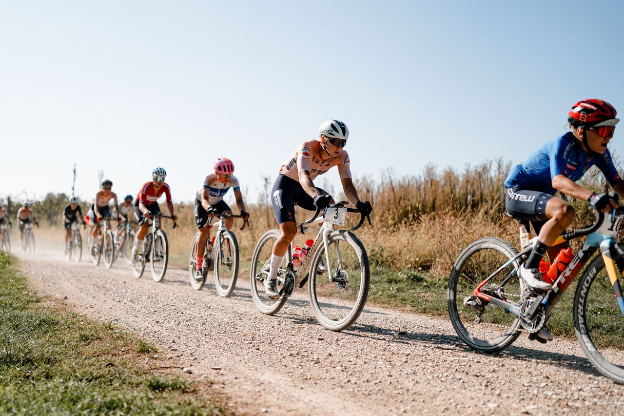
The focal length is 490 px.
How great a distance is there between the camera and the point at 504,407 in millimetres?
3314

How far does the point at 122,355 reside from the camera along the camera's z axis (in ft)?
14.8

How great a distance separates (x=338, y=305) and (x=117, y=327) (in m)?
2.58

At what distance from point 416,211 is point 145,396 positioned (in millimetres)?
10075

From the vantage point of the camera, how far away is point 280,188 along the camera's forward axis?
6.37m

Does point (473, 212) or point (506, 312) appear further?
point (473, 212)

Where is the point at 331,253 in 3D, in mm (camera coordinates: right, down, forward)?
(228, 537, 5816)

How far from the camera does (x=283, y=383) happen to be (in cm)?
383

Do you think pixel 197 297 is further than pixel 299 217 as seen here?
No

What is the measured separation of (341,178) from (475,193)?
22.8 ft

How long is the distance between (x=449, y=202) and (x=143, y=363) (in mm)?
9360

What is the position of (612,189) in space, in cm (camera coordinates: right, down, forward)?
(265, -16, 433)

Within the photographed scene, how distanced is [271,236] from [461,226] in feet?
15.0

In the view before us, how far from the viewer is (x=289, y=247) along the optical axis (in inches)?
256

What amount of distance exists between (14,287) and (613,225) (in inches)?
367

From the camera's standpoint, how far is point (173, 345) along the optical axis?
197 inches

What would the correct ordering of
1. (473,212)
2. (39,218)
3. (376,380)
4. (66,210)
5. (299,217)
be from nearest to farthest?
(376,380) → (473,212) → (299,217) → (66,210) → (39,218)

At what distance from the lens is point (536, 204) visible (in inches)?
165

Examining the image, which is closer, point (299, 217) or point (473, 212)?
point (473, 212)

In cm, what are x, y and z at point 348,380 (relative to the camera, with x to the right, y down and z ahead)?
(29, 136, 388)

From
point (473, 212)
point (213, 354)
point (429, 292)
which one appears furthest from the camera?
point (473, 212)

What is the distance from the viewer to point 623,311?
375cm

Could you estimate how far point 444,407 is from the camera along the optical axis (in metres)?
3.33
